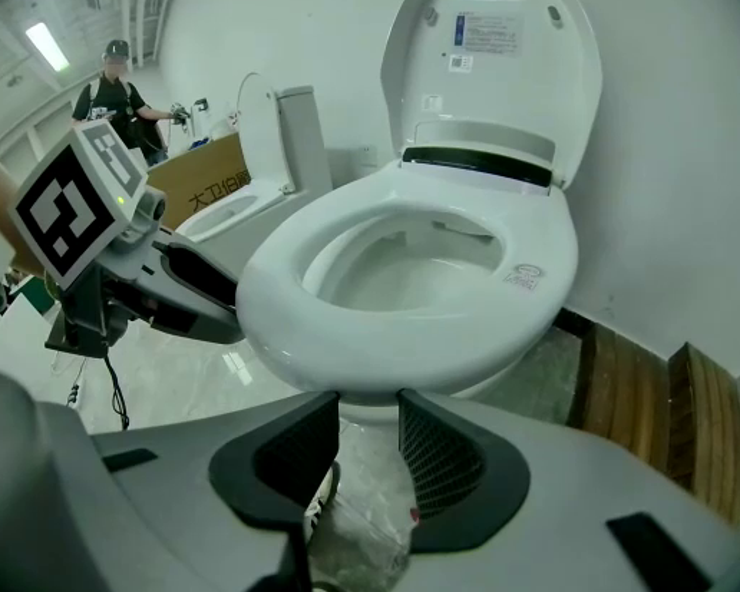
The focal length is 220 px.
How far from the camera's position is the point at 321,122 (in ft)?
2.492

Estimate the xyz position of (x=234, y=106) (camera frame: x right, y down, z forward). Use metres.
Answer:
(-0.964, -1.329, 1.060)

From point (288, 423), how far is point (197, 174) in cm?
117.3

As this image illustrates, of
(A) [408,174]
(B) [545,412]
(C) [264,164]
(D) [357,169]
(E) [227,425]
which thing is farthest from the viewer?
(D) [357,169]

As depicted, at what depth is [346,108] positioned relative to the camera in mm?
647

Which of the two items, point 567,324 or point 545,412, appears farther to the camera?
point 567,324

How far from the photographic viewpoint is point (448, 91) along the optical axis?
1.112 feet

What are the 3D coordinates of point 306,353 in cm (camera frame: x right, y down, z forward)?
(-3.7, 3.4, 12.2)

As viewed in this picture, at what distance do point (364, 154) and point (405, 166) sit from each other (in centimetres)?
44.0

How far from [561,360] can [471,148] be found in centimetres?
68.1

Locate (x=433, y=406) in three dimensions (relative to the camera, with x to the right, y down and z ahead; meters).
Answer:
(0.027, 0.047, 0.085)

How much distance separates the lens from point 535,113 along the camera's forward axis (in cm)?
27.1

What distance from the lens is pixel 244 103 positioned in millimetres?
550

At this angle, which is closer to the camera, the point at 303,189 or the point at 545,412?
the point at 545,412

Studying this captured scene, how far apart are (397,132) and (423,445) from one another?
576 mm

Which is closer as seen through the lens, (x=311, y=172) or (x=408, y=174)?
(x=408, y=174)

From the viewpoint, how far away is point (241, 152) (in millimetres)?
838

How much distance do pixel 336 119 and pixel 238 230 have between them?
1.940 feet

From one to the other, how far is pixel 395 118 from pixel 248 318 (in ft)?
1.737

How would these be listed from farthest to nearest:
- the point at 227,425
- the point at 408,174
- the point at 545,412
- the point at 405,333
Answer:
the point at 545,412 > the point at 408,174 > the point at 405,333 > the point at 227,425

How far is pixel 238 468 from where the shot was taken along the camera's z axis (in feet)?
0.149

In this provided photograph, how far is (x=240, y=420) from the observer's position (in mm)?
68

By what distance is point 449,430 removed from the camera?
0.229ft
